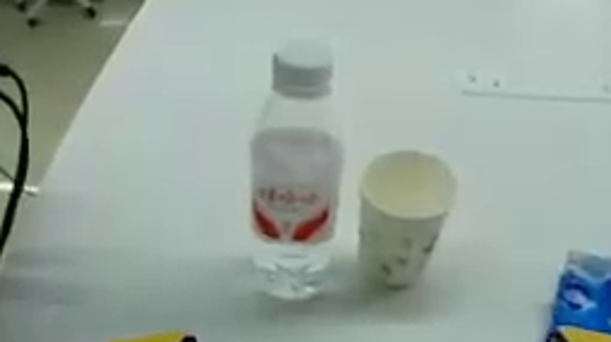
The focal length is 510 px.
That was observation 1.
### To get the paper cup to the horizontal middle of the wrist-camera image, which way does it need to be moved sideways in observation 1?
left

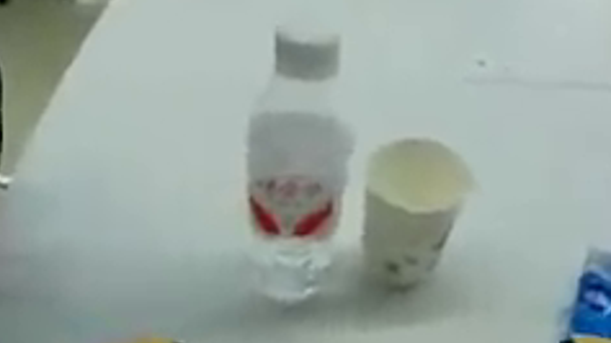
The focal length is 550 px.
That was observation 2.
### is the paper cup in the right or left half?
right

